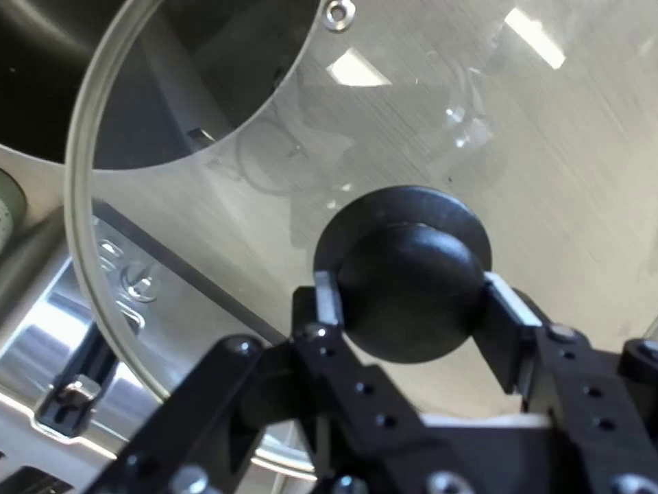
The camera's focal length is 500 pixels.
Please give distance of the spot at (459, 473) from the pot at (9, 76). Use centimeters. about 34.4 cm
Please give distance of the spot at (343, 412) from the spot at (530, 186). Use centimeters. about 32.7 cm
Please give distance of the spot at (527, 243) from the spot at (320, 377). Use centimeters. about 34.2 cm
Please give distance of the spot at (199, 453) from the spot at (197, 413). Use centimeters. about 1.0 cm
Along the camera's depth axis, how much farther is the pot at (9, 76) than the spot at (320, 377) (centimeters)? about 19.9 cm
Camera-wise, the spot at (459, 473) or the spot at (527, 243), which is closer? the spot at (459, 473)
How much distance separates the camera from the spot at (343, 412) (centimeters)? about 9.3 cm
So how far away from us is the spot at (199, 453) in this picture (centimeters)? about 8.5 cm
